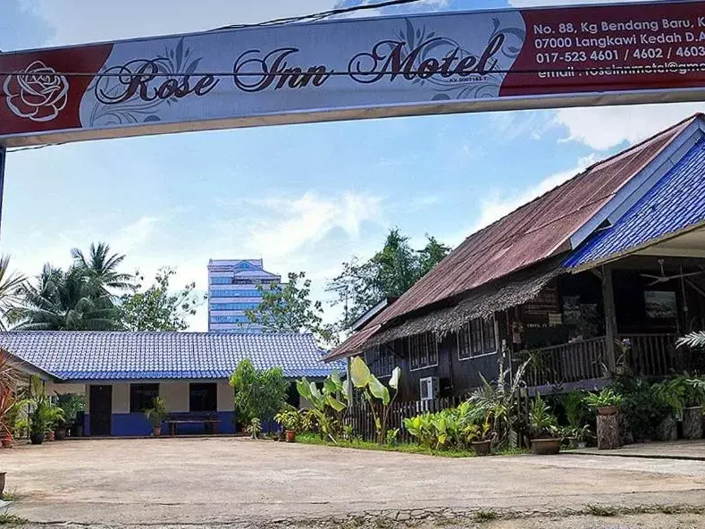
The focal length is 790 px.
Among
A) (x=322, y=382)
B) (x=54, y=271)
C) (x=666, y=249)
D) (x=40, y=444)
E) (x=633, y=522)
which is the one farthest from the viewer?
(x=54, y=271)

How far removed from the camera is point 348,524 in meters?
4.88

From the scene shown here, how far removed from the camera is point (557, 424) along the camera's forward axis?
12250mm

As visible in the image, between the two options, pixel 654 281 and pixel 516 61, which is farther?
pixel 654 281

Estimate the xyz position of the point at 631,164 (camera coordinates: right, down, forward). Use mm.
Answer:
(5131, -1833, 14500)

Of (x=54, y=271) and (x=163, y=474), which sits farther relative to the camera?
(x=54, y=271)

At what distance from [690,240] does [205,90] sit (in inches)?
297

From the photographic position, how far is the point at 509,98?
6777 millimetres

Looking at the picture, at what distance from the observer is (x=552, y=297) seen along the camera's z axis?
1401 cm

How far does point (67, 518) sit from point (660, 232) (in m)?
7.92

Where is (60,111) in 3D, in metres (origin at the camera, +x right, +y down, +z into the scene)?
(-2.53, -1.33, 6.88)

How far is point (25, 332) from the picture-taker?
3074 cm

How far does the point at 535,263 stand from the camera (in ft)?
41.8

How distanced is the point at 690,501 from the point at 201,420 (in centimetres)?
2469

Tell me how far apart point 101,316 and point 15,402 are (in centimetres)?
1858

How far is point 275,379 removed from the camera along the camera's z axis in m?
24.0

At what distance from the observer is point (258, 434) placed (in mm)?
24319

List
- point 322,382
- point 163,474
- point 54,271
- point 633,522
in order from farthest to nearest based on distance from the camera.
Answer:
point 54,271, point 322,382, point 163,474, point 633,522

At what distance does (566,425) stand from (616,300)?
8.38ft

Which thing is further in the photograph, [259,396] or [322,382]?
[322,382]

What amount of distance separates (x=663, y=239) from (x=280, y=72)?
18.9 ft

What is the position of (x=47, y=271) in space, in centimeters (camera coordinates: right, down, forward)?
(-1368, 30, 3570)

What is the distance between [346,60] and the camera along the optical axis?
6.85 meters
